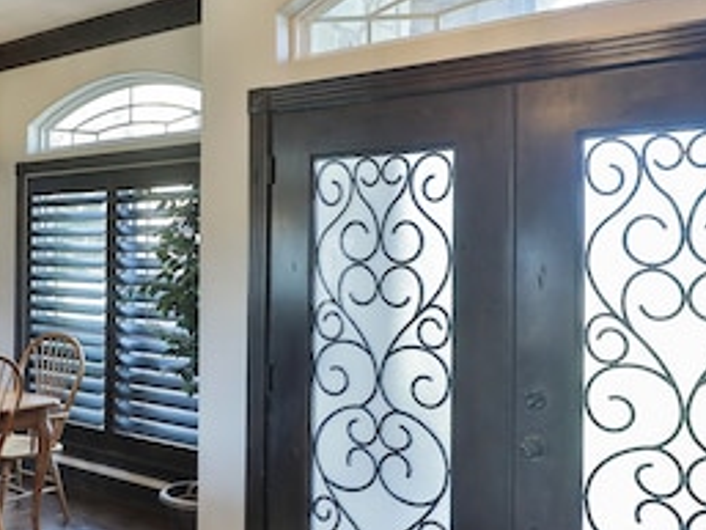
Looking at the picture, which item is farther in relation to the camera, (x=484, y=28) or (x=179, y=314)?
(x=179, y=314)

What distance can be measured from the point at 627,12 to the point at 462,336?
1045 millimetres

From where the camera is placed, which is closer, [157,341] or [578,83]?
[578,83]

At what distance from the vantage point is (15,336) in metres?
5.79

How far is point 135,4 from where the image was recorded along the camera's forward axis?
203 inches

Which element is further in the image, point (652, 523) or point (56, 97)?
point (56, 97)

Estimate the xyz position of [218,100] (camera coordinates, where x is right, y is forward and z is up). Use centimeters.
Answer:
(-53, 345, 64)

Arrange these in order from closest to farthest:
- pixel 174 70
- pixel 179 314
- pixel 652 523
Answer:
pixel 652 523
pixel 179 314
pixel 174 70

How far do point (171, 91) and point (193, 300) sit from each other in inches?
61.8

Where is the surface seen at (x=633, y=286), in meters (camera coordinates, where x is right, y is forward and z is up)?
(0.75, 2.69, -0.06)

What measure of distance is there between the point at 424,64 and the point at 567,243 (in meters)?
0.74

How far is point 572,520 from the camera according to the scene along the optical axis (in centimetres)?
276

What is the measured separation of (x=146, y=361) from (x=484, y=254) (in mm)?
2841

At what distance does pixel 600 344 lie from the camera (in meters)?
2.74

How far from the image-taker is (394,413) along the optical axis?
307 centimetres

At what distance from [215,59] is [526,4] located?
1.19 meters

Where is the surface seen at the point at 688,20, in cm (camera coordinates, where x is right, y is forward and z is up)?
(86, 261, 65)

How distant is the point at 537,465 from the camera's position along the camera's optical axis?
9.21 feet

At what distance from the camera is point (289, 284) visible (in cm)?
326

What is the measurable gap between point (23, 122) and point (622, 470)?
4567mm

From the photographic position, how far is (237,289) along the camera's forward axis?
3.40 metres

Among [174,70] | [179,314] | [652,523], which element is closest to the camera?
[652,523]

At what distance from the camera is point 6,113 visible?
5.90 metres
